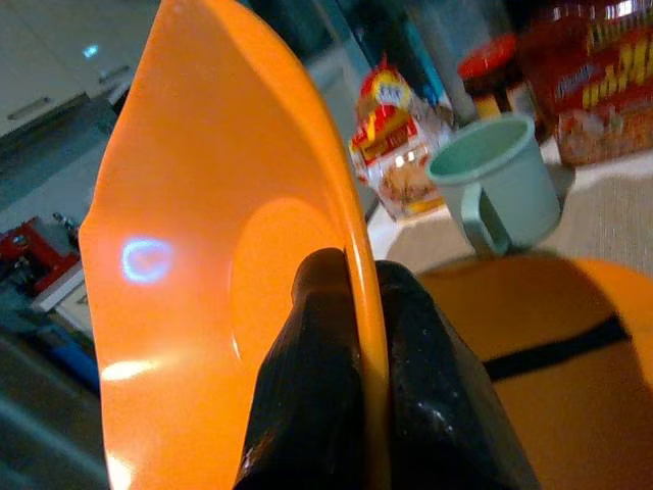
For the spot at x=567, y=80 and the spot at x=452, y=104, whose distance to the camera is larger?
The spot at x=452, y=104.
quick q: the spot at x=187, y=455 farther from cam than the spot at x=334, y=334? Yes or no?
Yes.
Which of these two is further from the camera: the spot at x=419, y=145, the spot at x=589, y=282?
The spot at x=419, y=145.
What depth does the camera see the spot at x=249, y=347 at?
About 7.2 inches.
